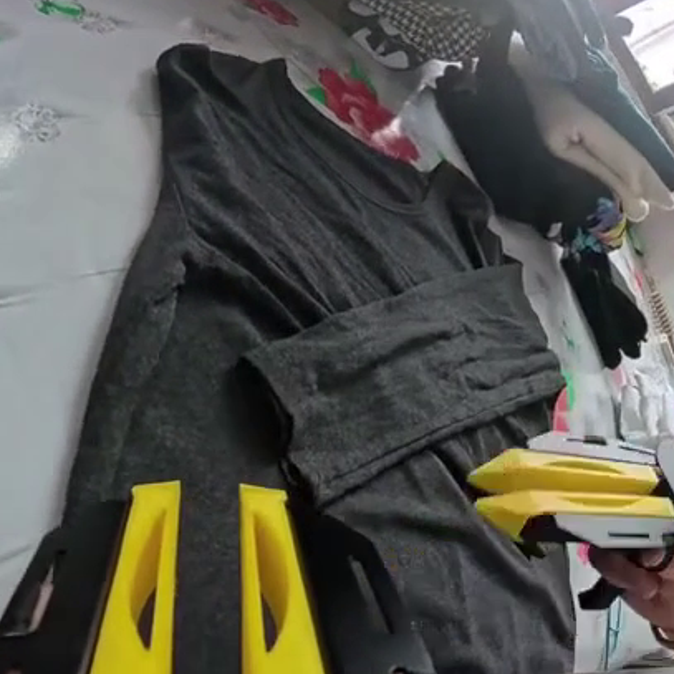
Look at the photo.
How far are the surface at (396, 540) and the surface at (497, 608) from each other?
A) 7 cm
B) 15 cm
B)
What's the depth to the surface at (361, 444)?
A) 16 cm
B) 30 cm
B)
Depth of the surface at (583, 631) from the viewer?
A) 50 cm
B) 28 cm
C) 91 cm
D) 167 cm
A)
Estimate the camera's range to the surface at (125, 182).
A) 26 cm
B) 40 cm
A)
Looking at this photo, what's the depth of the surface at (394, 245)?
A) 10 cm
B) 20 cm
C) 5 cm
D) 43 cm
D)
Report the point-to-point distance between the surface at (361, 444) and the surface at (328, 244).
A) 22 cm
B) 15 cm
B)
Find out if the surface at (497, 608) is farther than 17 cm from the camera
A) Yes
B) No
A)
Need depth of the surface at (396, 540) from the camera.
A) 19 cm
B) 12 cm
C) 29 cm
C)
